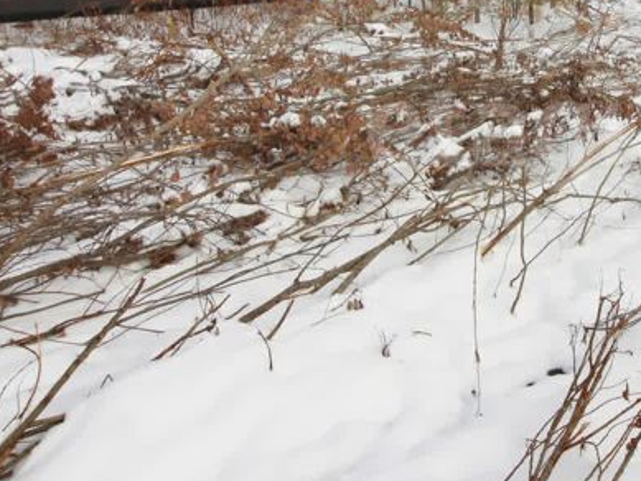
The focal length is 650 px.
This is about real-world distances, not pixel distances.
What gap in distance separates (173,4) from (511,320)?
7228 millimetres

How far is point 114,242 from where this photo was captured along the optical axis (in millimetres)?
2656

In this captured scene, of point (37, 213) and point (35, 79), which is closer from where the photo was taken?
point (37, 213)

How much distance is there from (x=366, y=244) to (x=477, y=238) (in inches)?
18.5

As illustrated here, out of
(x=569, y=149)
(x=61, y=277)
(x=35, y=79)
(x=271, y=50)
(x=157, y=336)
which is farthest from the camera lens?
(x=271, y=50)

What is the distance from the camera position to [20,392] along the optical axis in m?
2.03

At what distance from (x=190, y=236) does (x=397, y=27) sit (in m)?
4.56

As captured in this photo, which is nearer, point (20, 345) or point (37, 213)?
point (20, 345)

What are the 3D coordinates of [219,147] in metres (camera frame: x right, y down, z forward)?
(-0.45, -0.48, 3.40)

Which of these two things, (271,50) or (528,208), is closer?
(528,208)

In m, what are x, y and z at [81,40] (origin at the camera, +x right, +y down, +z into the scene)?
(-2.15, -1.94, 6.73)

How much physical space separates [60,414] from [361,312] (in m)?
0.81

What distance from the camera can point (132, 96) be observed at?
458 centimetres

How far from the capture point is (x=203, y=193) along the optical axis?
2.80 m

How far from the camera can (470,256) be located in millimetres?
2460

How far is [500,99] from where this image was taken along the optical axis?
3.74m

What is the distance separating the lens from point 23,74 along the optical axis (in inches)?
190

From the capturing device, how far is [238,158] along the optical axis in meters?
3.42

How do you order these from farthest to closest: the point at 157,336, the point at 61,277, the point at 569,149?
the point at 569,149
the point at 61,277
the point at 157,336

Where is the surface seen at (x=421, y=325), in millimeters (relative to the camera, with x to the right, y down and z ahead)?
(332, 261, 2107)

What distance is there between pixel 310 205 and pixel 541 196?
3.32 ft

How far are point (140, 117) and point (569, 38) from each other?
13.0ft

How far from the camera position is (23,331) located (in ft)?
7.81
